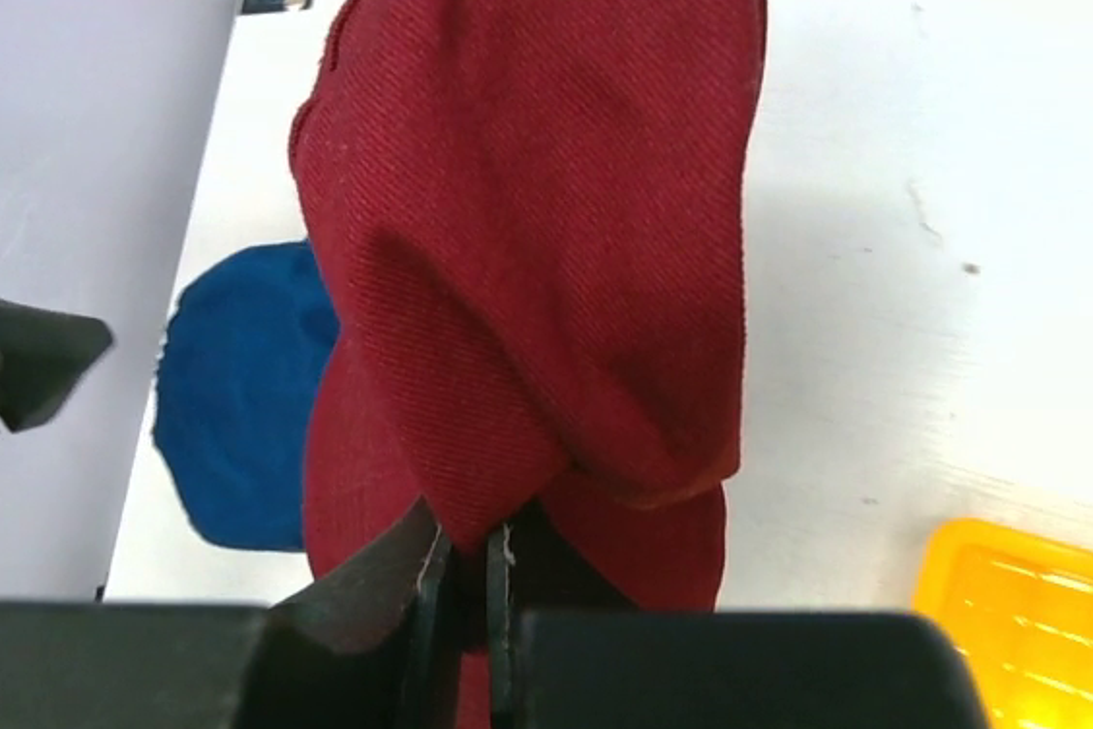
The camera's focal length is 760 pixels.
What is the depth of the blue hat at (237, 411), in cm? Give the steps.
Physical size ≈ 15.1 cm
Opposite edges: (215, 542), (266, 246)
Apparent size = √((266 − 215)² + (542 − 246)²) = 300 px
Distance = focal length × physical size / apparent size = 760 × 15.1 / 300 = 38.3 cm
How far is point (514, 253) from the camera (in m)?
0.10
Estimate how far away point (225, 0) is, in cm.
81.8
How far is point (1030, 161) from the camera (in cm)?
40.9
